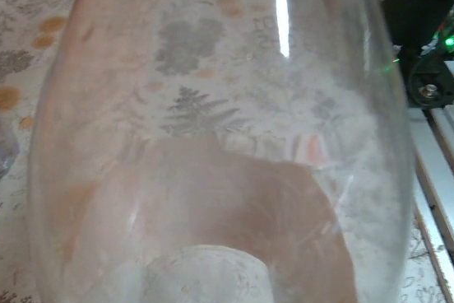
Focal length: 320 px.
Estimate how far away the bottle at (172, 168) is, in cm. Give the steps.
Actual size ≈ 33.0 cm
Edge pixels: (30, 168), (413, 168)
Size in pixels = 413 − 30 = 383 px
Distance from the camera = focal length × actual size / size in pixels = 320 × 33.0 / 383 = 27.6 cm
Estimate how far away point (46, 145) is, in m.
0.290
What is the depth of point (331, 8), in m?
0.386
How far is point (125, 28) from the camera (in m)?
0.360
